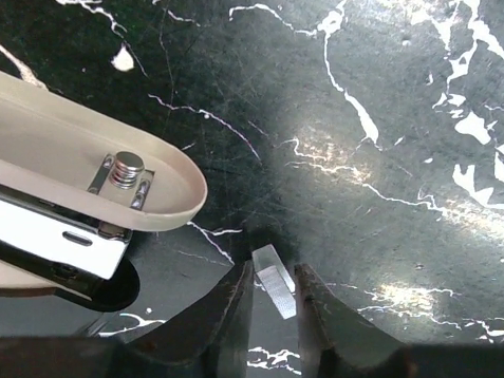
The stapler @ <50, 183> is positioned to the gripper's left.
